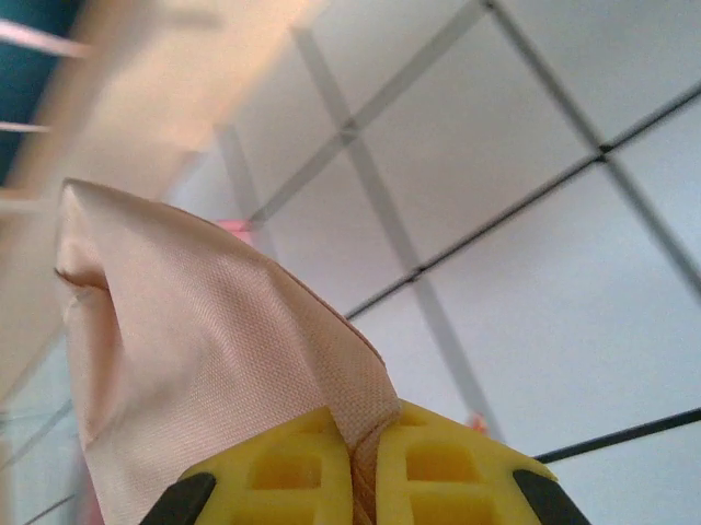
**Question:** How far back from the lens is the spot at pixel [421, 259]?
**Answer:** 8.9 inches.

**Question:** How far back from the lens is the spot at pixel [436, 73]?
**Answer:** 8.9 inches.

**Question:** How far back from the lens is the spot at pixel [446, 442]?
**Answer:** 2.8 inches.

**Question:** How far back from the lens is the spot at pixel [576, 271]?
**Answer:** 7.0 inches.

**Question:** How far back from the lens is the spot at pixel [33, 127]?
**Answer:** 11.6 inches.

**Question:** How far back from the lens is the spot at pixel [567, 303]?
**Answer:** 7.1 inches.

